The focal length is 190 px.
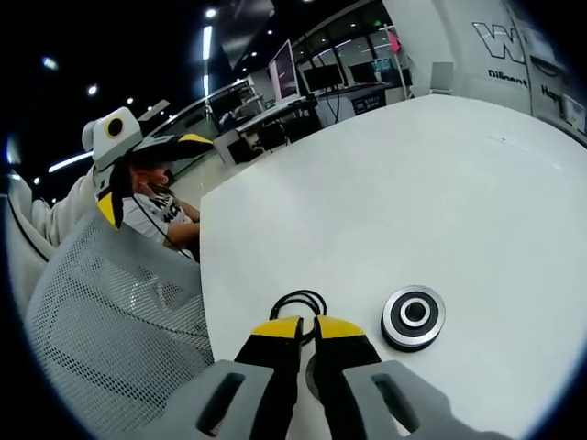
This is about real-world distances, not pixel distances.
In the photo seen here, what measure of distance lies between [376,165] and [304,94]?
1.687ft

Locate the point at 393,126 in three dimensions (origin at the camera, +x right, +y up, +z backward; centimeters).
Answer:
(22.9, 24.9, -40.2)

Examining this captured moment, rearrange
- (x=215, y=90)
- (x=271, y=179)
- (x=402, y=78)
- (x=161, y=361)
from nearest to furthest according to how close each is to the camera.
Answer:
(x=161, y=361), (x=271, y=179), (x=402, y=78), (x=215, y=90)

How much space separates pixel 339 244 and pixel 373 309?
0.077 m

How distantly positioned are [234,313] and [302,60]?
16.984 feet

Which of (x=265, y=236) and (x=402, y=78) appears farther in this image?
(x=402, y=78)

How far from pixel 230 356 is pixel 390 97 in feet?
8.256

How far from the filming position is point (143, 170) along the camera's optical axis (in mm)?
200

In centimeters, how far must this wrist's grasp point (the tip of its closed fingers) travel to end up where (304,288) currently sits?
3.9

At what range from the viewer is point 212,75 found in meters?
3.333

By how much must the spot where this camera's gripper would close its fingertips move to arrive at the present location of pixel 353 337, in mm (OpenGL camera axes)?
(20, 10, 48)

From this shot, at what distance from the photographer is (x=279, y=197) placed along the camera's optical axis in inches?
12.10

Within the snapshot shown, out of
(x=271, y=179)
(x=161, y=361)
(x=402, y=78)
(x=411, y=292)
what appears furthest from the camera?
(x=402, y=78)

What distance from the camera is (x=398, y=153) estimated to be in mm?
287

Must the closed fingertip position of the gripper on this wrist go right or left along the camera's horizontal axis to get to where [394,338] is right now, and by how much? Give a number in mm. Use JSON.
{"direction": "right", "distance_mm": 51}

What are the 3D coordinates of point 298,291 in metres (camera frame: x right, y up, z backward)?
(-0.002, -0.056, -0.162)

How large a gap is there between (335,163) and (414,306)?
284 mm

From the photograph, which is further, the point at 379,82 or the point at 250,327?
the point at 379,82

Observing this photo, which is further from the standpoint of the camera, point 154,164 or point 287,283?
point 154,164

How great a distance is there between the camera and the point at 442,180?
0.198 m

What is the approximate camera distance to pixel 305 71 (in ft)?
6.314

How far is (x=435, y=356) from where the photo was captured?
0.081 m

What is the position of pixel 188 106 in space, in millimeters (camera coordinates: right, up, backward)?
(-3109, 3284, -3958)

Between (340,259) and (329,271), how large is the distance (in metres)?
0.015

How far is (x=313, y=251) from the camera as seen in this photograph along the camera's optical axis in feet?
0.635

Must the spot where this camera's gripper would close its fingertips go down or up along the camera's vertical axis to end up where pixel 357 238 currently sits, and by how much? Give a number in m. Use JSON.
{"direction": "up", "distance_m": 0.049}

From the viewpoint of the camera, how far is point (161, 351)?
152 millimetres
